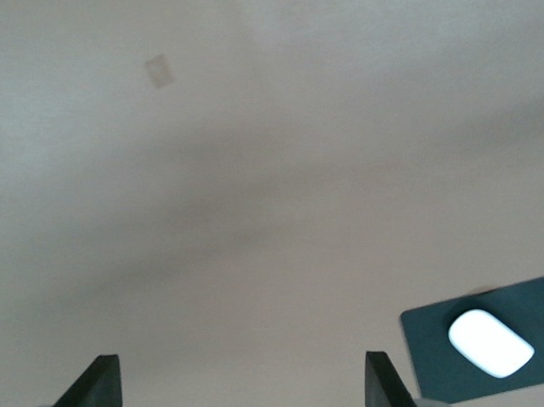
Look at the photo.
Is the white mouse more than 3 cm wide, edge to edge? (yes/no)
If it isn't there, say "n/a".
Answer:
yes
